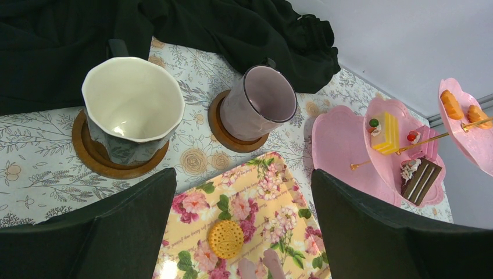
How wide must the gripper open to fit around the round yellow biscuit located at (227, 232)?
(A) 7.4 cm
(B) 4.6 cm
(B)
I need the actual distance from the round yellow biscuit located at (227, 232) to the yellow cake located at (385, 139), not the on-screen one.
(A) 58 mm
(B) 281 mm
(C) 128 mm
(B)
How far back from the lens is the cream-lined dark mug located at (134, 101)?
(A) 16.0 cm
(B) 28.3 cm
(B)
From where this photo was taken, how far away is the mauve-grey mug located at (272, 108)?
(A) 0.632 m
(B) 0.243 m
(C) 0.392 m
(C)
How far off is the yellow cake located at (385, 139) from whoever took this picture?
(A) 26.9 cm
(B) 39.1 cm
(B)
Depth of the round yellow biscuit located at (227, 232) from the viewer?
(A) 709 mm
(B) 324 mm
(B)
